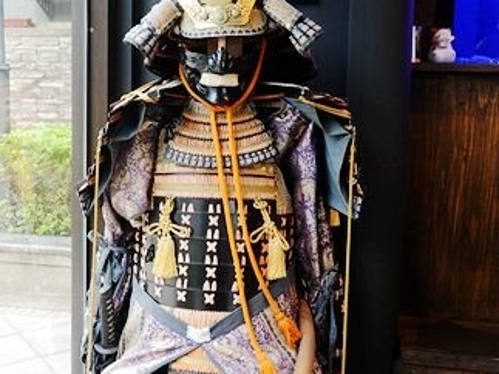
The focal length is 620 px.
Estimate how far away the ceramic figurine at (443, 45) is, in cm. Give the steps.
Endpoints: (441, 27), (441, 64)
Actual span ≈ 10.1 cm
Span in the image = 64 - 27 = 37 px
Distance = focal length · actual span / span in the image = 620 · 10.1 / 37 = 169.2 cm
